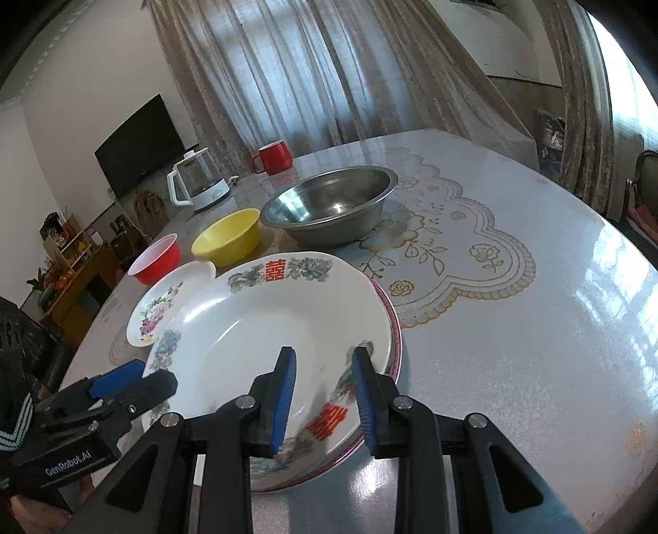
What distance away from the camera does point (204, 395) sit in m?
0.17

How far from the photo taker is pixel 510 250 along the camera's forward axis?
0.660ft

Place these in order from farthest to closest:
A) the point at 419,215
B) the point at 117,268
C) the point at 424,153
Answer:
the point at 117,268 → the point at 424,153 → the point at 419,215

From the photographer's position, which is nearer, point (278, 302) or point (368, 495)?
point (368, 495)

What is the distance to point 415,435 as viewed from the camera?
60mm

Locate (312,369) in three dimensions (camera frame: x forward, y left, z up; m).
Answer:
(0.163, 0.008, -0.055)

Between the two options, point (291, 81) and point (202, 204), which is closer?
point (202, 204)

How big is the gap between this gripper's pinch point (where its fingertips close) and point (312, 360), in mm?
42

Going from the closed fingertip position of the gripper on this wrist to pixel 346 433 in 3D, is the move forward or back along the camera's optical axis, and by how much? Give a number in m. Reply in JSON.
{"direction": "back", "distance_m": 0.031}

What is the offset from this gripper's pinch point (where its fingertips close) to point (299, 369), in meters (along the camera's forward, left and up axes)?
(0.039, 0.018, -0.021)

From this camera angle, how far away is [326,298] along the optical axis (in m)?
0.19

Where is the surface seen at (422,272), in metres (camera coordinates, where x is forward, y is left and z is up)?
(0.220, -0.091, 0.014)

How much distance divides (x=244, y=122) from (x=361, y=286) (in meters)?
1.91

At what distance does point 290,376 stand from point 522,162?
2.11 m

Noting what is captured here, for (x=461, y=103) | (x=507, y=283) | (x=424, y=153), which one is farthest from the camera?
(x=461, y=103)

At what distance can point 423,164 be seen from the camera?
421 millimetres

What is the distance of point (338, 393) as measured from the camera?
0.13 meters

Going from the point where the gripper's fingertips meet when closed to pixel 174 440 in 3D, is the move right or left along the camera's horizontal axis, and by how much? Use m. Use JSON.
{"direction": "left", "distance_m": 0.045}

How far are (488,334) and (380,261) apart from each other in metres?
0.13

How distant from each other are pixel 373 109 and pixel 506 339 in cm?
184.6

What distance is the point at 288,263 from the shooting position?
219 mm

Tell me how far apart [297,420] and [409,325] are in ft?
0.35

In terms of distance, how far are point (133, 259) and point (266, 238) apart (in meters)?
2.62

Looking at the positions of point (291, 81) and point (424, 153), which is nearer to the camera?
point (424, 153)

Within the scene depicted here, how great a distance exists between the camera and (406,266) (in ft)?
0.76

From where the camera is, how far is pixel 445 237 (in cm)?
24.5

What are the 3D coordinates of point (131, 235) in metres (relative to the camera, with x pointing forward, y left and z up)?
(2.015, 1.978, 0.525)
